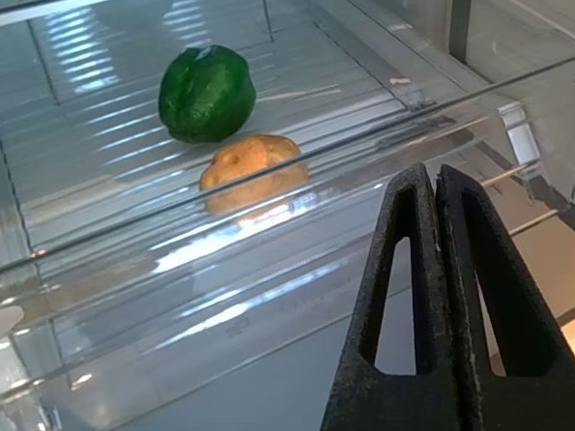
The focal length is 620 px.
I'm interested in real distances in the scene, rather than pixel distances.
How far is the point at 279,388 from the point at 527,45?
506mm

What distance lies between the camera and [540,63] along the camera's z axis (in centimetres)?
46.7

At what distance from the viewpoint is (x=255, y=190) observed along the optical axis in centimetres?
36.1

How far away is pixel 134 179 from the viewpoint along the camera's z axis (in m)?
0.598

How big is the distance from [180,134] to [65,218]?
0.126 metres

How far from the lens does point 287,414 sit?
0.827 meters

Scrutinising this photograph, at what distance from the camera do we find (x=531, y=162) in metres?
0.521

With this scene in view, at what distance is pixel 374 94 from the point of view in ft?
2.140

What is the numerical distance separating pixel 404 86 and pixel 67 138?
32.8 centimetres

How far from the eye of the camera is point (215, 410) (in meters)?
0.746

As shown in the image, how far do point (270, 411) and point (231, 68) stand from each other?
449 mm

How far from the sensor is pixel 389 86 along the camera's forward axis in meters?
0.650

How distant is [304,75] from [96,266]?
1.267 feet

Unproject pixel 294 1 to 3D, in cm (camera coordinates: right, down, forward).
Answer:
(0.9, -25.4, 74.1)

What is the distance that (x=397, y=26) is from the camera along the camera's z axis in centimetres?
63.3

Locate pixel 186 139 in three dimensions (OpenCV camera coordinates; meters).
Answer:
(-0.088, -0.068, 0.576)

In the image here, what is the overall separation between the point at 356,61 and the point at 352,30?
0.034 meters

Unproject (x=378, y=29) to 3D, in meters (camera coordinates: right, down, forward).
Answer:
(0.095, -0.194, 0.640)
